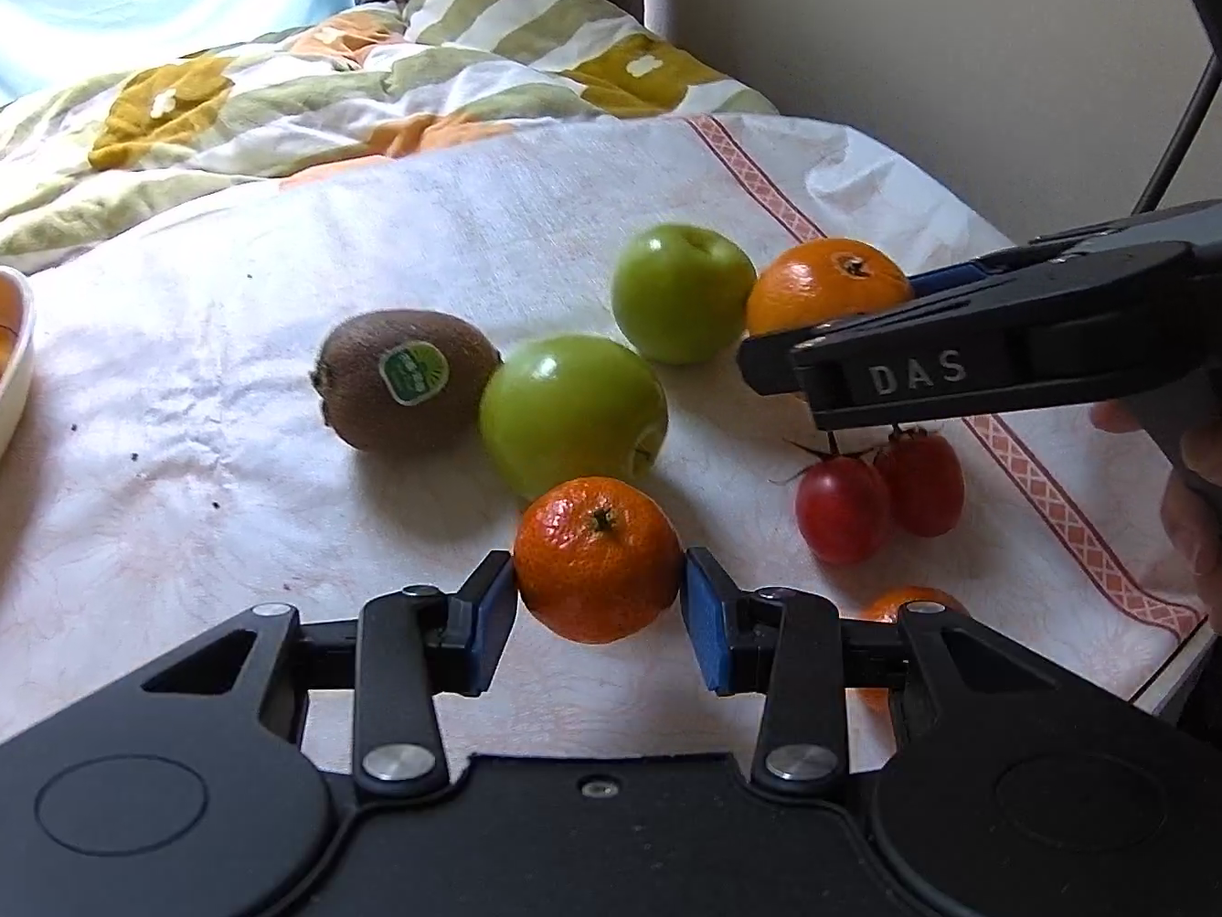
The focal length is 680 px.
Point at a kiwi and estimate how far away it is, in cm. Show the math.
Location: (405, 377)
Endpoints: (373, 450), (427, 310)
Apparent span = √((427 − 373)² + (450 − 310)²) = 150 px
True span ≈ 4.9 cm
Distance from the camera = focal length × true span / apparent span = 680 × 4.9 / 150 = 22.2 cm
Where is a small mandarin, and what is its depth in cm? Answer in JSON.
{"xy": [597, 554], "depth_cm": 13.4}
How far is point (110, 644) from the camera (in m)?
0.17
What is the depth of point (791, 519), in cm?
22.0
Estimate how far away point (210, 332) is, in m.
0.27
